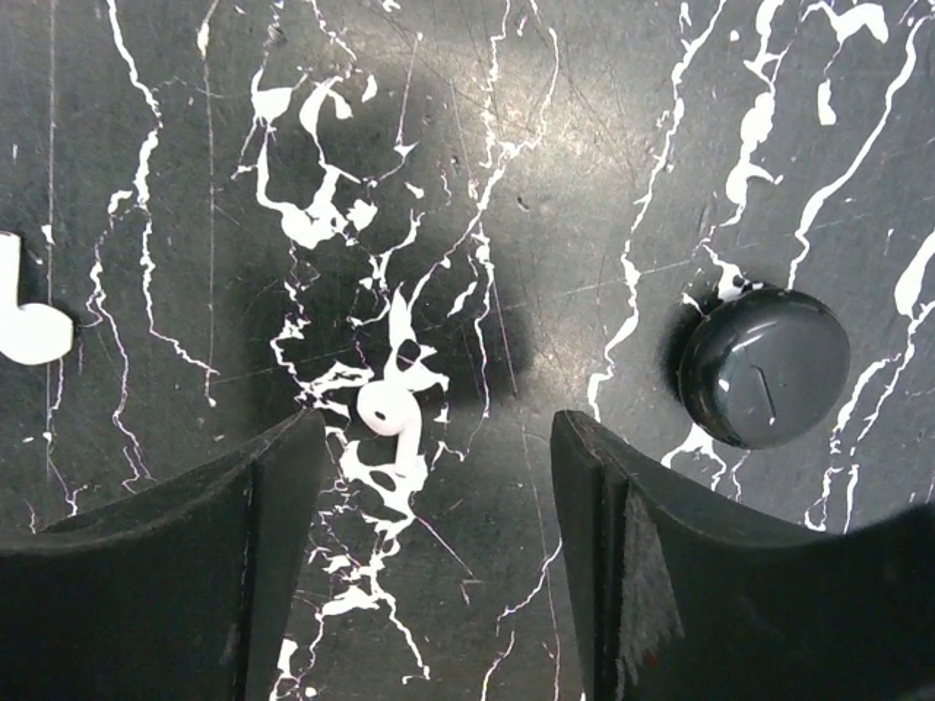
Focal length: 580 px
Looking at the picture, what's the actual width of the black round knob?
About 49 mm across.
